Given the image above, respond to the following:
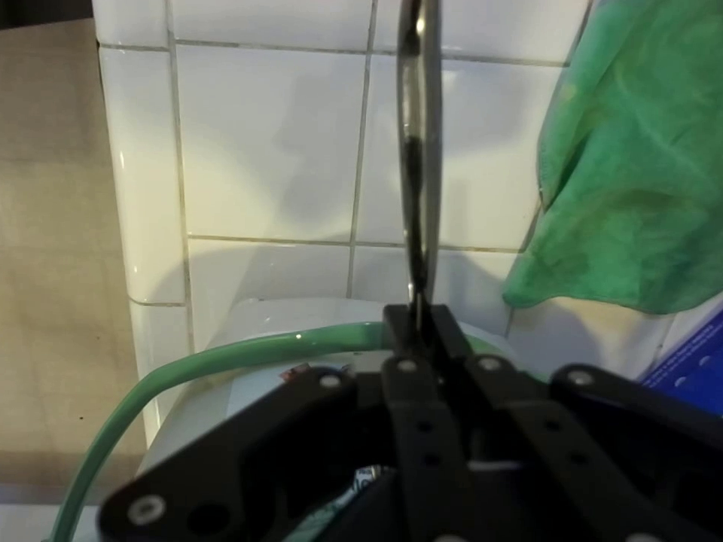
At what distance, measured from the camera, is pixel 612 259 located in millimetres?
352

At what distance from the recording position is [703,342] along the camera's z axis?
1.267 feet

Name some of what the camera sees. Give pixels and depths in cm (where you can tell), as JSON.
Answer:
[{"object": "thin metal utensil", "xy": [420, 127]}, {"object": "green cloth", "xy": [665, 173], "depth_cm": 32.7}]

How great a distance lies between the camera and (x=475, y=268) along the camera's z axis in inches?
14.23

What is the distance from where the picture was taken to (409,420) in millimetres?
100

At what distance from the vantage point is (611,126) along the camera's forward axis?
31.1 centimetres

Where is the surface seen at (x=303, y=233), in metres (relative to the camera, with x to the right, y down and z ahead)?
(-0.036, -0.023, 0.340)

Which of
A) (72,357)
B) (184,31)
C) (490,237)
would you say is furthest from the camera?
(72,357)

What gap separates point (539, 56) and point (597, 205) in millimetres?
91

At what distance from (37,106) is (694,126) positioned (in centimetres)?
126.6

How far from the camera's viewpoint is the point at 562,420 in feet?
0.334

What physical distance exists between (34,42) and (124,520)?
4.325ft

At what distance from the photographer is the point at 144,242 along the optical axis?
1.095 feet

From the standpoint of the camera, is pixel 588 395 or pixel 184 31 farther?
pixel 184 31

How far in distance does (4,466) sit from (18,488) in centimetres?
8.4

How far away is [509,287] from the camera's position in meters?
0.359

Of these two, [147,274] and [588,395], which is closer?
[588,395]

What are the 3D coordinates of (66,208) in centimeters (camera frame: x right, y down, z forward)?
(-71.1, -15.0, 128.5)
